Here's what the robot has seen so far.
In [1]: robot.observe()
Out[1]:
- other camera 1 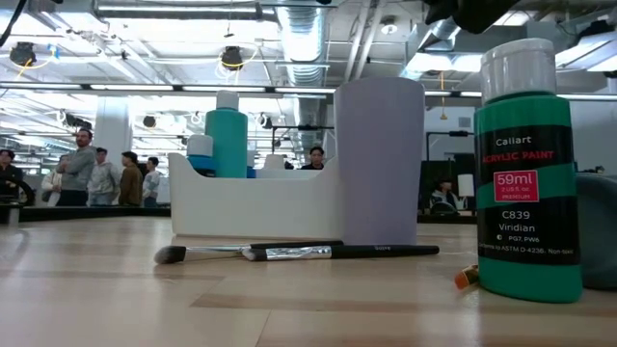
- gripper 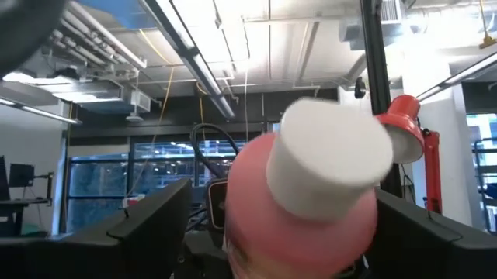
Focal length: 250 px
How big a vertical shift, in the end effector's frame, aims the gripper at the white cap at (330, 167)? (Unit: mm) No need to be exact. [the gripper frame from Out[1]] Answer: Up: 32 mm.
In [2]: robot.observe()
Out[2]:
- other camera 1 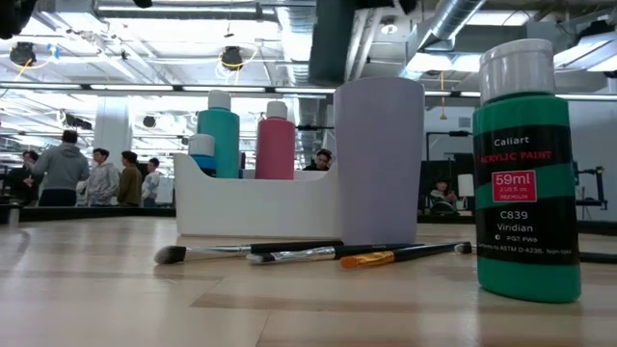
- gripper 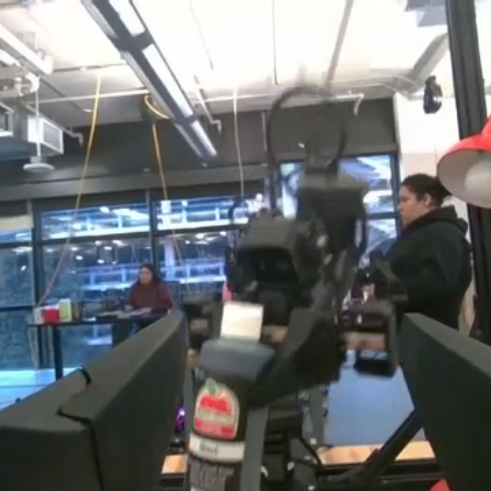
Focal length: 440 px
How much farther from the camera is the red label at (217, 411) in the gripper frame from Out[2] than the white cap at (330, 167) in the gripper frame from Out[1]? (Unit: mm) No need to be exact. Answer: 221 mm.
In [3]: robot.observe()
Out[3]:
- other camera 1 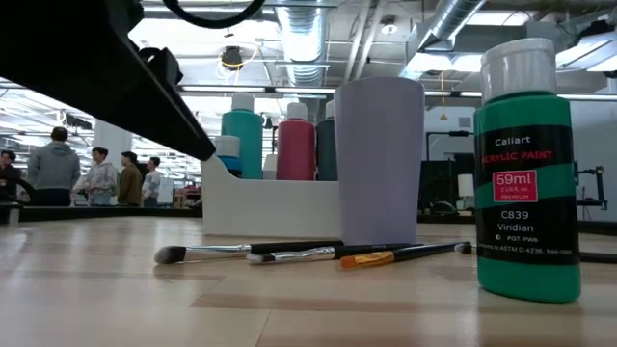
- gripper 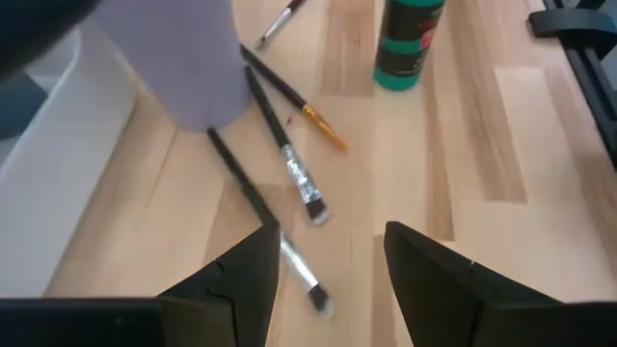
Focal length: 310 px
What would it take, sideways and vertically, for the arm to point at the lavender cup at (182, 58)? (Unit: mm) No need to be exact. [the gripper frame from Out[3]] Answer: Left: 75 mm and up: 58 mm.
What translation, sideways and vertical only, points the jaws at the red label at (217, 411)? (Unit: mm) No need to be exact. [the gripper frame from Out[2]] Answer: Left: 39 mm and down: 132 mm.
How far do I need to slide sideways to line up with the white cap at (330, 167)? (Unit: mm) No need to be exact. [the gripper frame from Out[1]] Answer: Right: 7 mm.
